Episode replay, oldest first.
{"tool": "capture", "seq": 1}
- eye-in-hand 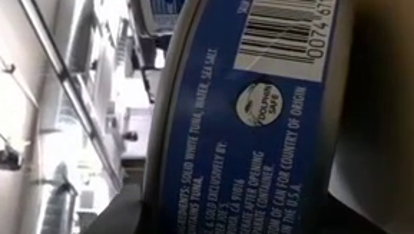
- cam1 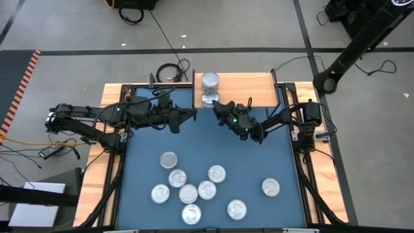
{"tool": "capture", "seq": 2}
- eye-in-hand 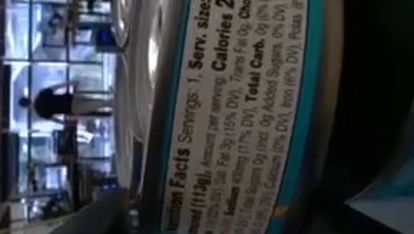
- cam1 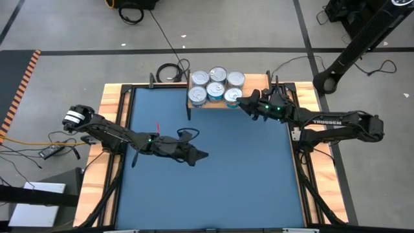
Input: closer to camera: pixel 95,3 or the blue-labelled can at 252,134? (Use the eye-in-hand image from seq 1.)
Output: The blue-labelled can at 252,134
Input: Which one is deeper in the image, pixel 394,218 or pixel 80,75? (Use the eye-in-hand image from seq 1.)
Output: Pixel 80,75
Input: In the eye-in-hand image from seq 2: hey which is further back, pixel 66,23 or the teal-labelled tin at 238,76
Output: Pixel 66,23
